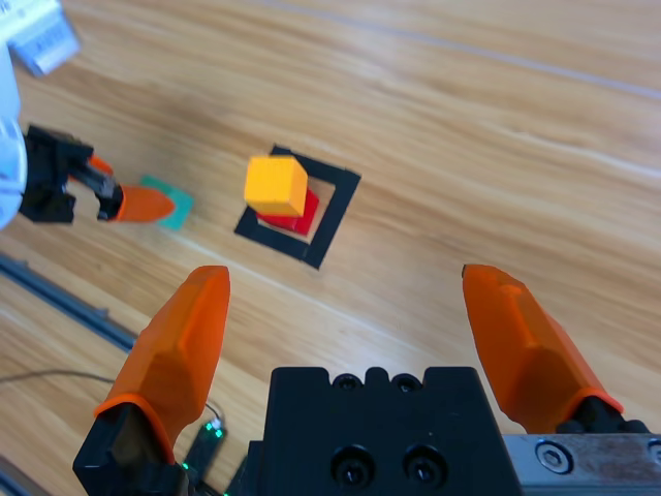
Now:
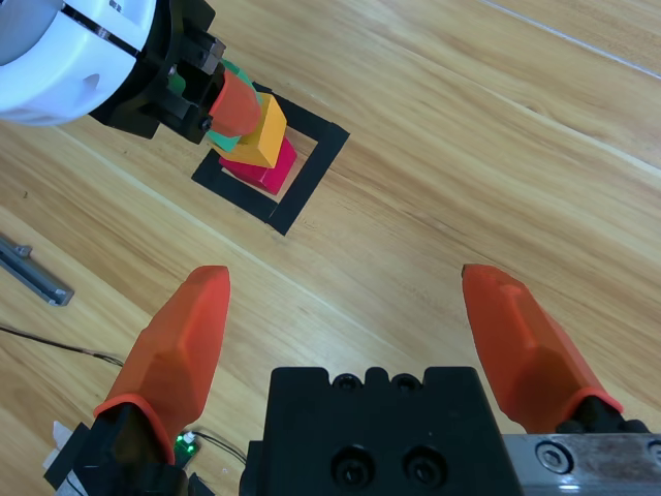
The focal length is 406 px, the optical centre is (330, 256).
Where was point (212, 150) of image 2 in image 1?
[248, 207]
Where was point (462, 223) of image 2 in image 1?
[469, 237]
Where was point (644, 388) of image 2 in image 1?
[659, 360]
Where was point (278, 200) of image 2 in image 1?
[309, 242]
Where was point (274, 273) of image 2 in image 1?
[313, 303]
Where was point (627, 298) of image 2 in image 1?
[628, 282]
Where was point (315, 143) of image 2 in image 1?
[333, 188]
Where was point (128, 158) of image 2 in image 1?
[179, 224]
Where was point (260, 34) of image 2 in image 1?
[275, 105]
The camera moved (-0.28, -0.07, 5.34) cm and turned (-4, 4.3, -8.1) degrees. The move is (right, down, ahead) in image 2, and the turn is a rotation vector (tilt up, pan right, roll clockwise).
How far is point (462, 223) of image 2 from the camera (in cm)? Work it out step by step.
In image 1: (469, 237)
Lens distortion: small
Corrected for the turn = (469, 237) rotated by (4, -4.3, 8.1) degrees = (440, 227)
Shift in x = 440 - 462 = -22 px
Pixels from centre = 440 - 330 = 110 px
Depth = (focal length * move right - pixels from centre * move ahead) / shift = (406 * (-0.28) - 110 * 5.34) / (-22) = (-113.68 - 587.4) / (-22) = -701.08 / (-22) = 31.9 cm
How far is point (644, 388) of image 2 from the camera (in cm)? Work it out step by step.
In image 1: (659, 360)
Lens distortion: small
Corrected for the turn = (659, 360) rotated by (4, -4.3, 8.1) degrees = (592, 365)
Shift in x = 592 - 644 = -52 px
Pixels from centre = 592 - 330 = 262 px
Depth = (focal length * move right - pixels from centre * move ahead) / shift = (406 * (-0.28) - 262 * 5.34) / (-52) = (-113.68 - 1399.08) / (-52) = -1512.76 / (-52) = 29.1 cm
